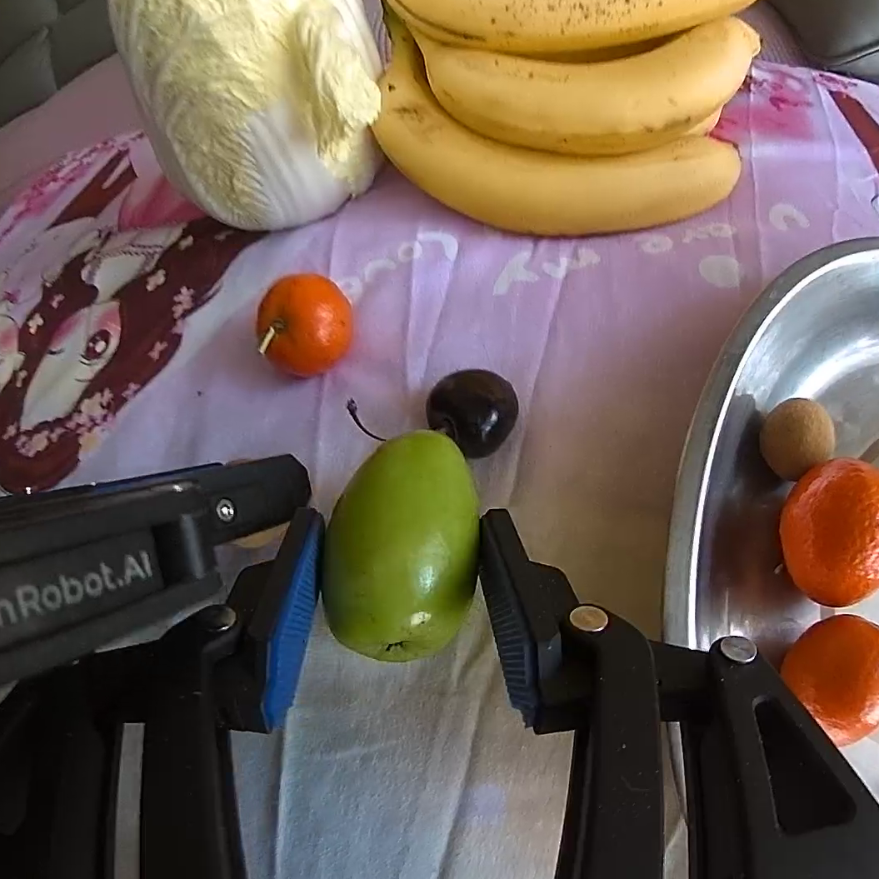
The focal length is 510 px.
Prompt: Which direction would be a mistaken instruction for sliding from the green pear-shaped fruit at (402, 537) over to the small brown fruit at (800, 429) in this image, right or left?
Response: left

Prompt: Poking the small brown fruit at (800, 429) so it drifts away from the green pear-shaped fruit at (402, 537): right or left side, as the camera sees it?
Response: left

